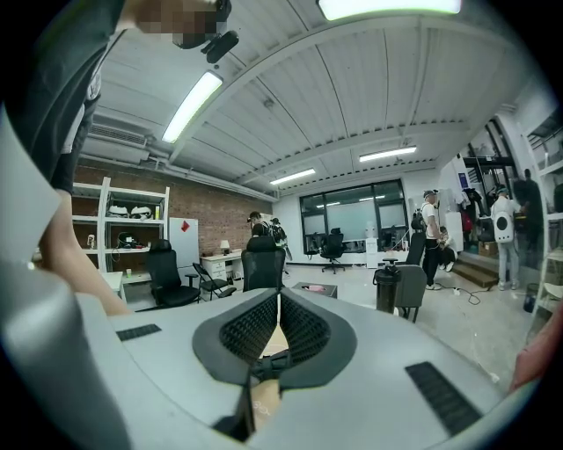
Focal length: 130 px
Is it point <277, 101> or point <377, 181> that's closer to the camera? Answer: point <277, 101>
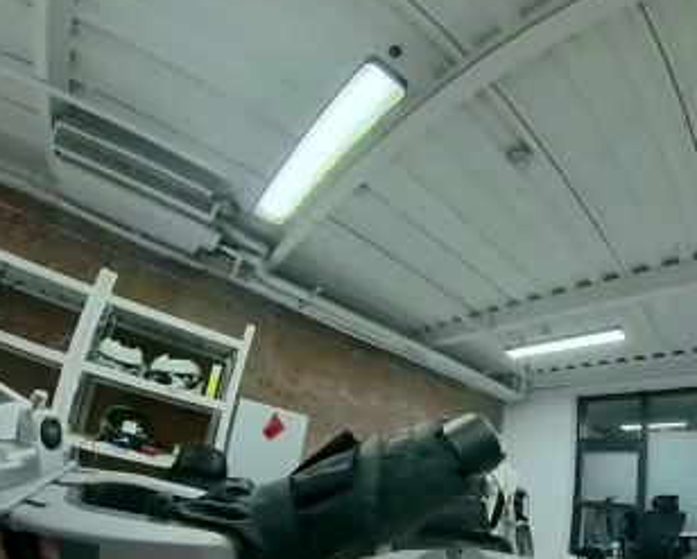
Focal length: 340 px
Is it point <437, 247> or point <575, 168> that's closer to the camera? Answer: point <575, 168>
